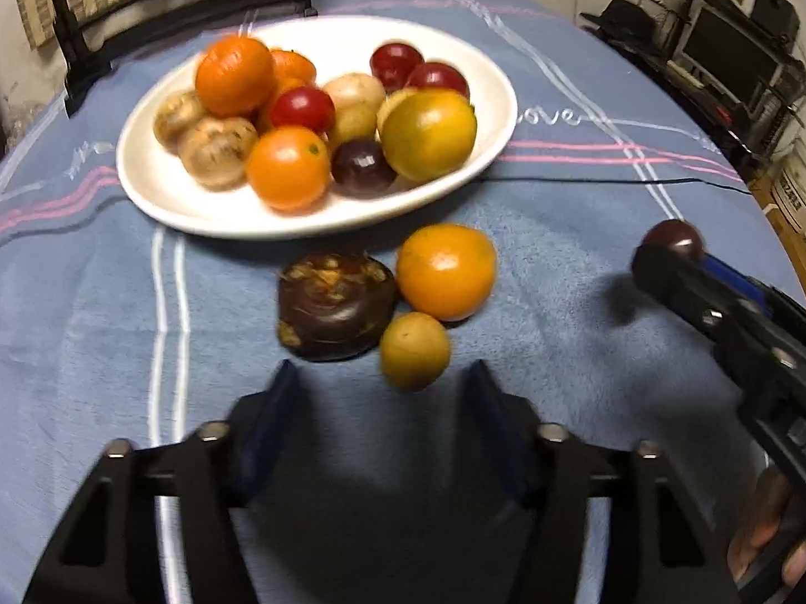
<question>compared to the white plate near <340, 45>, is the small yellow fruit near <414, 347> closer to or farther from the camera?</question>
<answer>closer</answer>
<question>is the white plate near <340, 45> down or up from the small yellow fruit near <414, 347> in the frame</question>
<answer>up</answer>
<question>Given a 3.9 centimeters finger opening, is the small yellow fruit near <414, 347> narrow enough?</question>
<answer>yes</answer>
